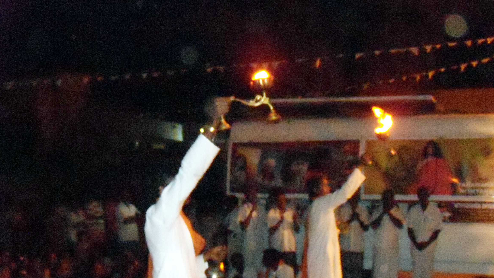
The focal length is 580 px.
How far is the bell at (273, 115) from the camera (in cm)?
325.0
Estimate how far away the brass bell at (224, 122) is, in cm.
325.0
